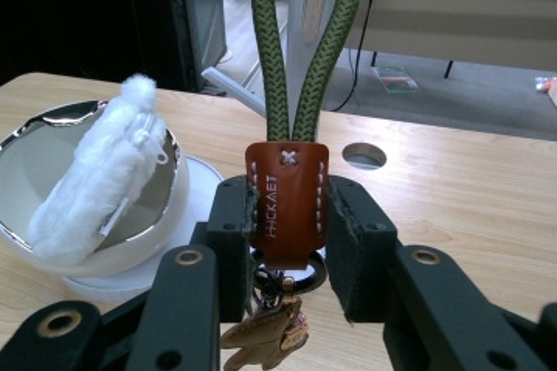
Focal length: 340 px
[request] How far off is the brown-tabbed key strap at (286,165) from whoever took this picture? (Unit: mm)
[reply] 89 millimetres
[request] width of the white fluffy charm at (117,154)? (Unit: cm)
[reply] 4.2 centimetres
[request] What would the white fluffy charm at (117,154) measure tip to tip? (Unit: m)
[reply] 0.110 metres
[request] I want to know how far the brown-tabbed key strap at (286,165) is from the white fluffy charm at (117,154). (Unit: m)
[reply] 0.133 metres
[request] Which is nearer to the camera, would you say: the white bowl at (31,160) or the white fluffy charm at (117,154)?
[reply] The white fluffy charm
